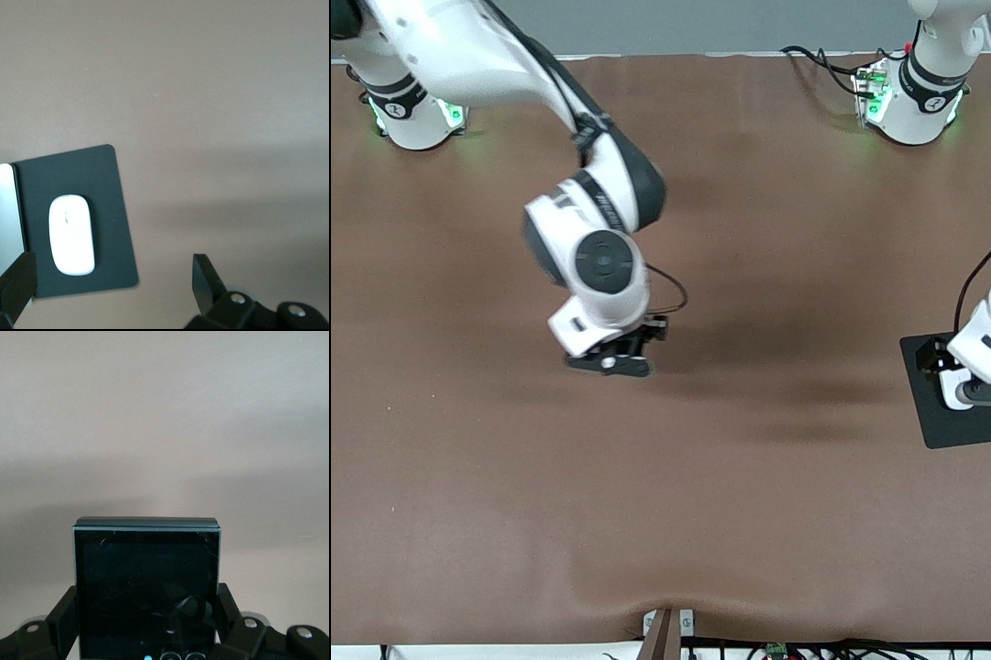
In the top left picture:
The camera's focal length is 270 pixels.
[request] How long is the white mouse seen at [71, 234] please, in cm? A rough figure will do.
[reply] 12 cm
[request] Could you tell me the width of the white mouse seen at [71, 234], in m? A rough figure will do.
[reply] 0.06 m
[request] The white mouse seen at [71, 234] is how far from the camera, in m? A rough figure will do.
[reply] 0.37 m
